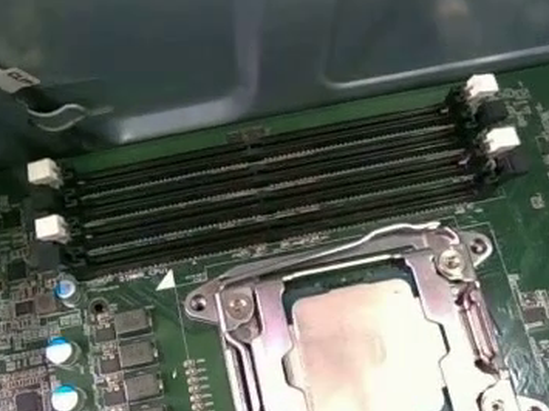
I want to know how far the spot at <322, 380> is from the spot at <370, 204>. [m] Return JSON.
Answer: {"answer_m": 0.062}
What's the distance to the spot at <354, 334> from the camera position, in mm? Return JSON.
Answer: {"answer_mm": 186}
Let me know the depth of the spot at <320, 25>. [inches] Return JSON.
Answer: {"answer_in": 7.5}
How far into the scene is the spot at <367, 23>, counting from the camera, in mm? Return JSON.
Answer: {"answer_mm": 195}
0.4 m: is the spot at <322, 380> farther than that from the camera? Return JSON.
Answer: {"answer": false}
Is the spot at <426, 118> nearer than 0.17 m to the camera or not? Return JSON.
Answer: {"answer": false}
